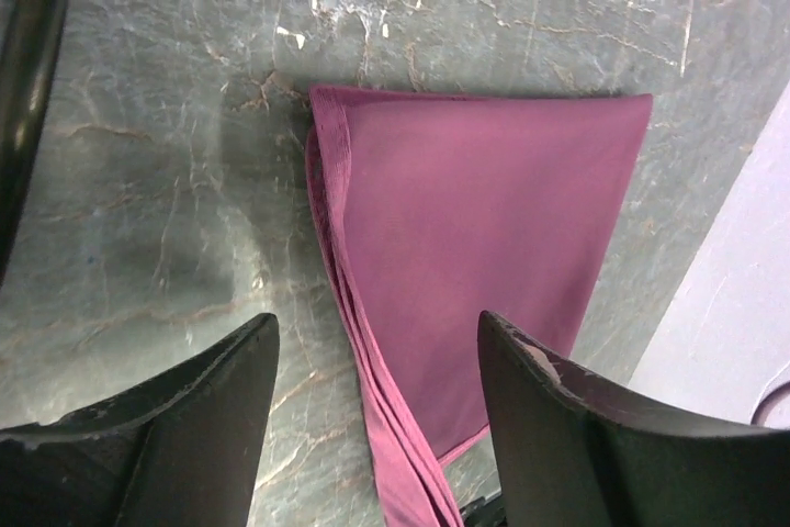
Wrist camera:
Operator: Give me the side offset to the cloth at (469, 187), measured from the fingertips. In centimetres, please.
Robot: 4.0 to the right
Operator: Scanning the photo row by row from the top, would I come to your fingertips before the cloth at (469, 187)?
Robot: no
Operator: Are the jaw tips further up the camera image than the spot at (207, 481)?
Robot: yes
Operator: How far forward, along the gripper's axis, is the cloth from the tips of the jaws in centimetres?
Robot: 7.3
